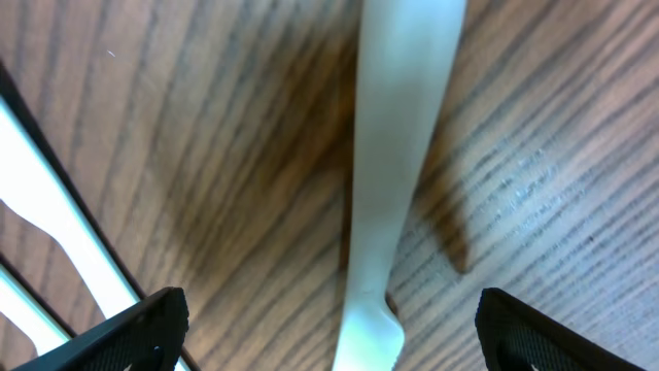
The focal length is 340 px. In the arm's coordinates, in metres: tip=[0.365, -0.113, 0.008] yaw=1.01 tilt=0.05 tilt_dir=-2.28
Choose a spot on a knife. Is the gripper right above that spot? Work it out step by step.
Knife: at (396, 155)
Spot straight below the gripper: (328, 271)
Error right in the image ≈ 0.019 m
Error up in the image ≈ 0.040 m
Image right, in the arm's axes = (cos(yaw), sin(yaw)) = (cos(1.01), sin(1.01)) = (0.532, 0.847)
Image up, in the arm's axes = (-sin(yaw), cos(yaw)) = (-0.847, 0.532)
Move = error right × image right + error up × image up = 0.019 × (0.532, 0.847) + 0.040 × (-0.847, 0.532) = (-0.024, 0.037) m
Goal = tip + move = (0.365, -0.113) + (-0.024, 0.037) = (0.341, -0.076) m
Length of the move = √((-0.024)² + 0.037²) = 0.044 m
Lined up (within 0.02 m)? 0.044 ≥ 0.02, so no
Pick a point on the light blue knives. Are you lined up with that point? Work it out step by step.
Light blue knives: at (42, 206)
Spot straight below the gripper: (328, 271)
Error right in the image ≈ -0.091 m
Error up in the image ≈ 0.021 m
Image right, in the arm's axes = (cos(yaw), sin(yaw)) = (cos(1.01), sin(1.01)) = (0.532, 0.847)
Image up, in the arm's axes = (-sin(yaw), cos(yaw)) = (-0.847, 0.532)
Move = error right × image right + error up × image up = -0.091 × (0.532, 0.847) + 0.021 × (-0.847, 0.532) = (-0.066, -0.066) m
Goal = tip + move = (0.365, -0.113) + (-0.066, -0.066) = (0.299, -0.179) m
Length of the move = √((-0.066)² + (-0.066)²) = 0.093 m
Lined up (within 0.02 m)? 0.093 ≥ 0.02, so no
